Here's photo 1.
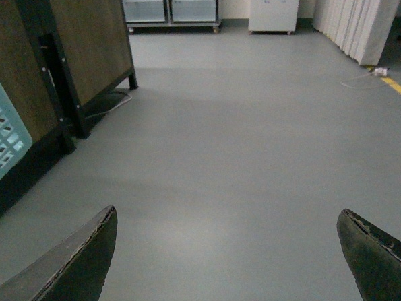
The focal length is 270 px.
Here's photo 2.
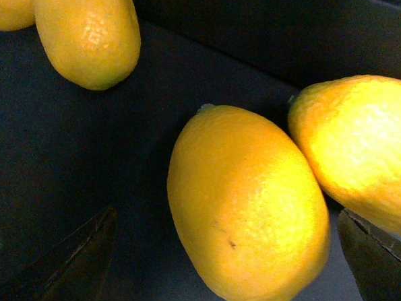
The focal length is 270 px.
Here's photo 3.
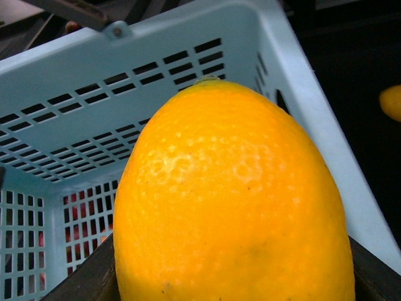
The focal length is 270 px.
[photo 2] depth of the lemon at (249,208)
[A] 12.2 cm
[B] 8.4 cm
B
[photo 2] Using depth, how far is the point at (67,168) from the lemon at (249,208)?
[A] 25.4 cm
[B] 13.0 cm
B
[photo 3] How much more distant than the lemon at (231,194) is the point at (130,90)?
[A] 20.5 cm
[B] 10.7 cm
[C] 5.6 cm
A
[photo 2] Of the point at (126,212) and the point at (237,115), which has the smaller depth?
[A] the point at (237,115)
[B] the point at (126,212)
A
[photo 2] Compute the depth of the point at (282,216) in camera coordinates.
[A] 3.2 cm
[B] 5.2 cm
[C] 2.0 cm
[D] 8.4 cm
D
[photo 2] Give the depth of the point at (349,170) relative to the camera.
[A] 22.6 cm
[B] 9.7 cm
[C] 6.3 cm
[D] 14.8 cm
B
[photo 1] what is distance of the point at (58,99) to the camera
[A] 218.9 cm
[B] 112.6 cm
B
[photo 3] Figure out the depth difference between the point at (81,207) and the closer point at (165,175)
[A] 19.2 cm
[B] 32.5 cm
B
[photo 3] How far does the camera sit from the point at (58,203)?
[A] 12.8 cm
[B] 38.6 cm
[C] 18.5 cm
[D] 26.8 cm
B
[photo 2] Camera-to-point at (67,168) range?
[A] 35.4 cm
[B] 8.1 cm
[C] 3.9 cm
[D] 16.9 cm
D
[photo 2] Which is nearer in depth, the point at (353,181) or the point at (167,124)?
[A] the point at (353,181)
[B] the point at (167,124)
A
